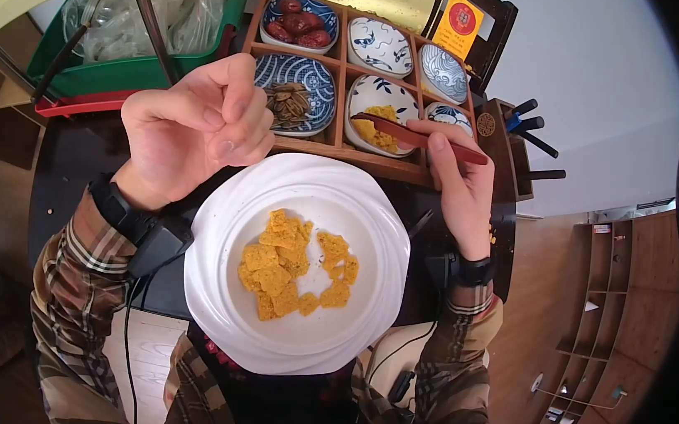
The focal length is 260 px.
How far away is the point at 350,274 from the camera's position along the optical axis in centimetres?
27.0

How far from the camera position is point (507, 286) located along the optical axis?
0.421m

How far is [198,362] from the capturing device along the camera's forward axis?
1.078 ft

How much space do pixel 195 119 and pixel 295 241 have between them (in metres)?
0.145

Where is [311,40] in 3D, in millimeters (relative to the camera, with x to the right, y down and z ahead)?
(-25, -186, 231)

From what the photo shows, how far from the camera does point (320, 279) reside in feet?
0.867

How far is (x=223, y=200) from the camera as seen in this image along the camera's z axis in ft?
0.657

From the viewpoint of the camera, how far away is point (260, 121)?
0.516 ft

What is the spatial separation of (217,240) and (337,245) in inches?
4.76

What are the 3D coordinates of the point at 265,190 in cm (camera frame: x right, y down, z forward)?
(-6.4, -1.8, 21.5)

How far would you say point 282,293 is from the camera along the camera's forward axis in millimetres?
236

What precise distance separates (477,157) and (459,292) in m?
0.165

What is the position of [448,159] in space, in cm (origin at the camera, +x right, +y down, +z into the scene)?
(10.0, -4.6, 21.3)

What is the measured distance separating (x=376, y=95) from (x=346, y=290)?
0.229 m

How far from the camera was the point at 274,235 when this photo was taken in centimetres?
22.8

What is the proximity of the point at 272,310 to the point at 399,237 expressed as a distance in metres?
0.147

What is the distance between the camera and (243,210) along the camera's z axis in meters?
0.206
